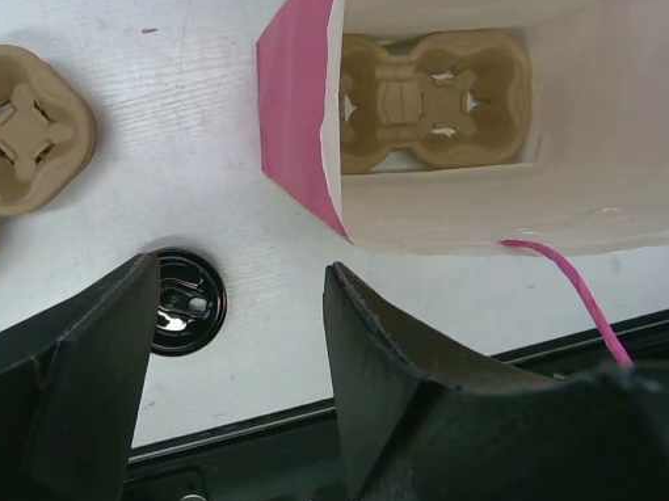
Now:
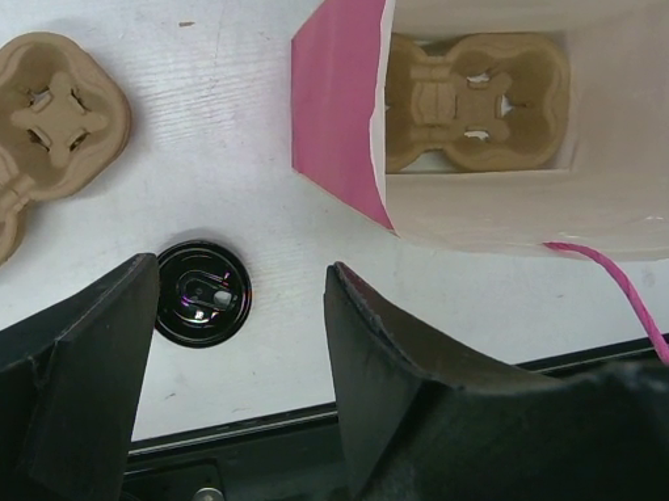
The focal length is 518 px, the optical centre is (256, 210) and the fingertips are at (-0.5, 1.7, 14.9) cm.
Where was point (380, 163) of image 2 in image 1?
[334, 170]
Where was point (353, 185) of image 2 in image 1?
[311, 192]
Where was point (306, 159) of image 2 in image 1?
[273, 163]
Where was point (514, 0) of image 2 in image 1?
[472, 0]
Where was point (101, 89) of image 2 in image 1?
[64, 101]
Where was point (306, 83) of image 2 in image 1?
[270, 88]
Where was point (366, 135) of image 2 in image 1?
[318, 143]
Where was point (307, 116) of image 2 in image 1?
[272, 121]
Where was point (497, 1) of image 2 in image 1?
[455, 2]
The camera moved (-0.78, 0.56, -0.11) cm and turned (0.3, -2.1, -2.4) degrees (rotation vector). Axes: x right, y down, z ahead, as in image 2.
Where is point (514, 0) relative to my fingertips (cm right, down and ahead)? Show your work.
Same point in image 1: (472, 0)
Lens distortion: small, but the shift is too small to rely on once the turn is undone
Estimated depth ≈ 30.3 cm
Right of the camera ≈ 15.3 cm
Down from the camera ≈ -12.5 cm
Offset = (right, down, depth) - fingertips = (15.3, -12.5, 30.3) - (-0.5, 1.7, 14.9) = (15.8, -14.2, 15.4) cm
Between the fingers? no
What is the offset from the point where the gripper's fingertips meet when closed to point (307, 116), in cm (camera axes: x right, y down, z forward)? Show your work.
Same point in image 1: (272, 121)
Lens distortion: small
Corrected for the turn = (272, 121) rotated by (-0.3, 2.1, 2.4) degrees = (295, 125)
Disparity in x = 295 - 307 = -12 px
Pixels from centre = 295 - 256 = 39 px
Depth = (focal length * move right - pixels from centre * move ahead) / disparity = (518 * (-0.78) - 39 * (-0.11)) / (-12) = (-404.04 - (-4.29)) / (-12) = -399.75 / (-12) = 33.3 cm
Right of the camera = (x - centre x) * depth / focal length = (307 - 256) * 33.3 / 518 = 3.3 cm
Down from the camera = (y - centre y) * depth / focal length = (116 - 210) * 33.3 / 518 = -6.0 cm
Offset = (right, down, depth) - fingertips = (3.3, -6.0, 33.3) - (-0.5, 1.7, 14.9) = (3.8, -7.7, 18.4) cm
Between the fingers? no
